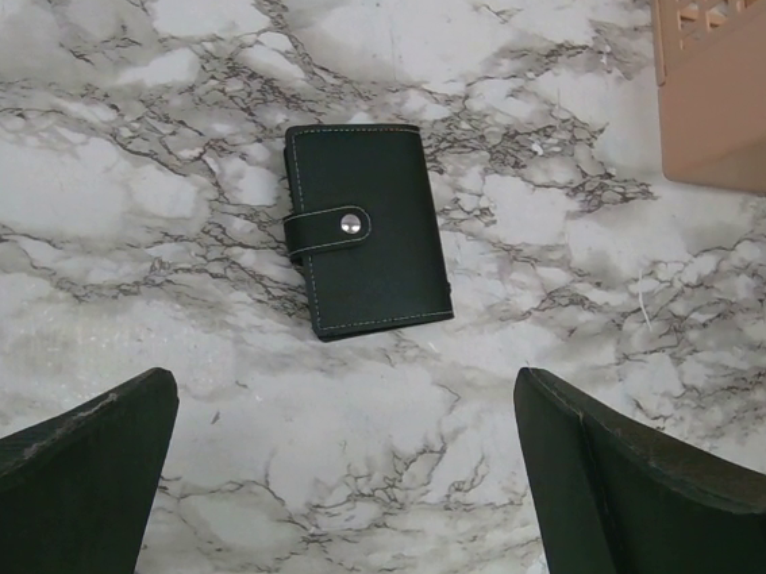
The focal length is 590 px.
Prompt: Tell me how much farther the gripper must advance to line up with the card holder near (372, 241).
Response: About 134 mm.

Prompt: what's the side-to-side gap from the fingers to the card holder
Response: Best guess: 6 mm right.

